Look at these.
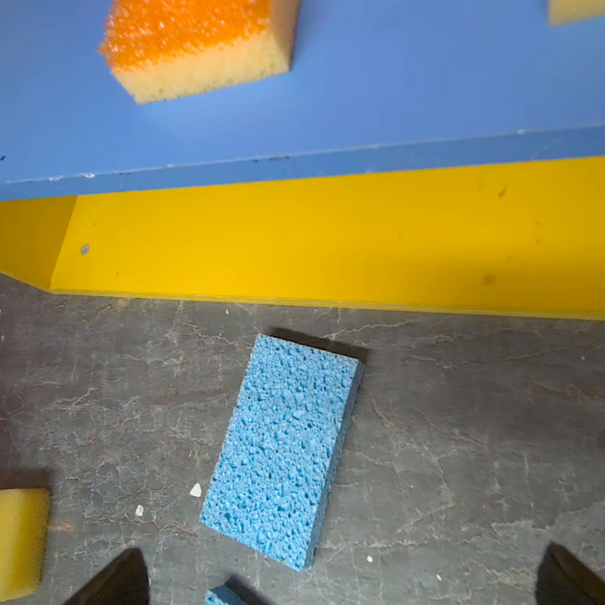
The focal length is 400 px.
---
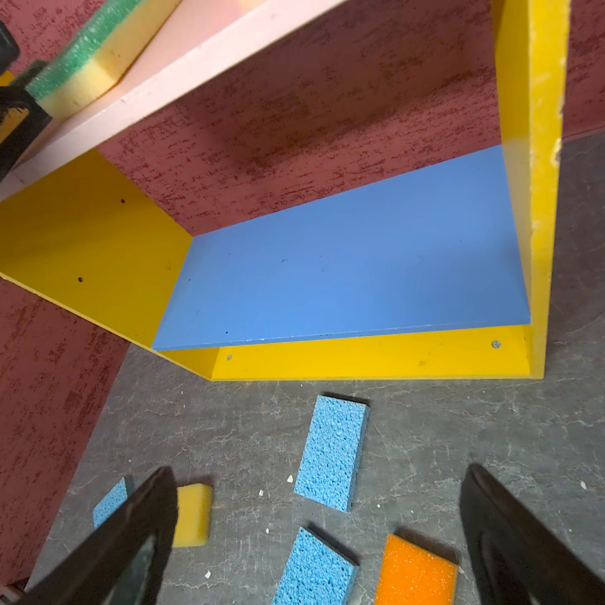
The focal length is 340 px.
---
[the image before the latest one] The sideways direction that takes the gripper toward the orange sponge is left.
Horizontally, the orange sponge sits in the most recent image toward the right.
